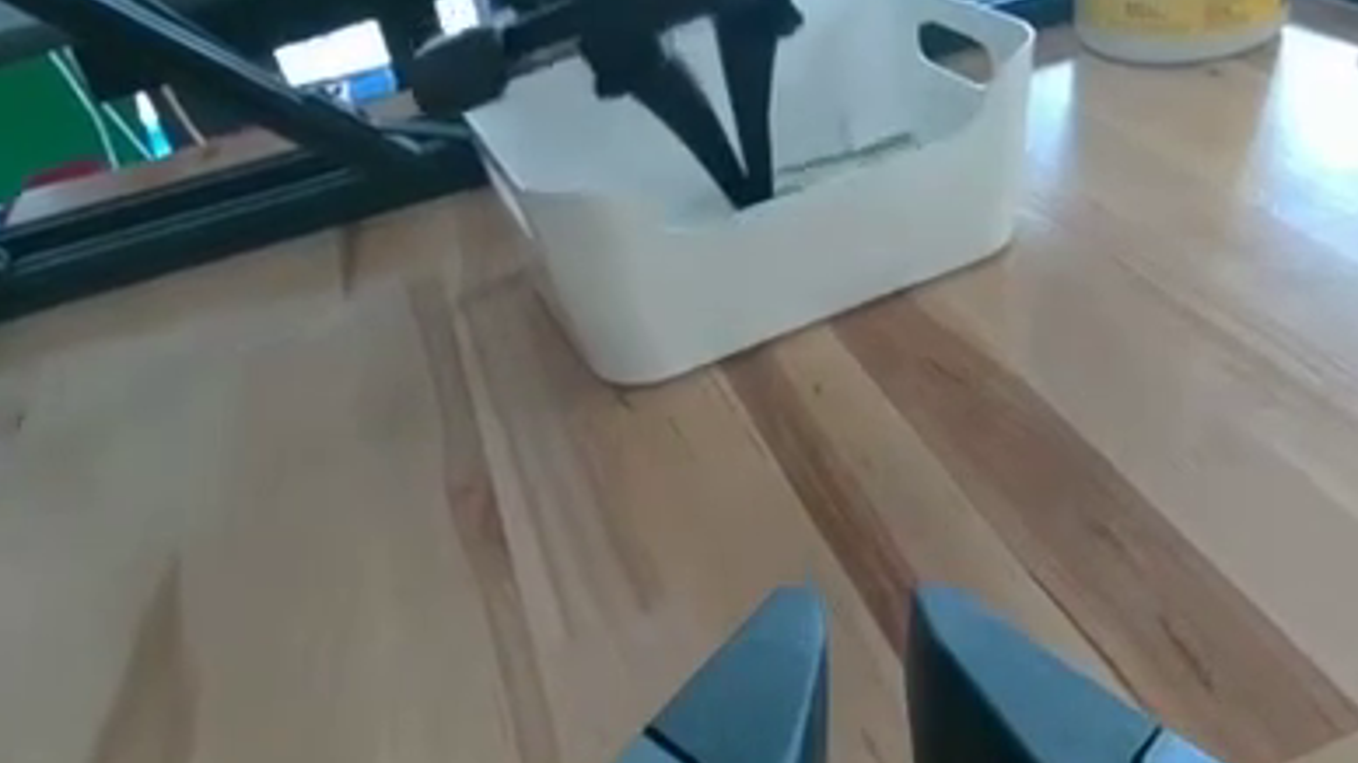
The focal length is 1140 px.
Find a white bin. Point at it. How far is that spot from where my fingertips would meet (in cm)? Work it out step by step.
Where the fingertips would meet: pixel (882, 634), depth ≈ 10.9 cm
White bin: pixel (684, 278), depth ≈ 38.3 cm
Forward = object depth − fingertip depth = 38.3 − 10.9 = 27.4 cm
Right of the fingertips ≈ -4.0 cm
Down from the fingertips ≈ -7.3 cm
Distance = √(forward² + right² + down²) = √(27.4² + (-4.0)² + (-7.3)²) = 28.6 cm
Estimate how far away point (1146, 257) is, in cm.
43.0
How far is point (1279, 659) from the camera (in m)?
0.274
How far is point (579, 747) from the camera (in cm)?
28.5
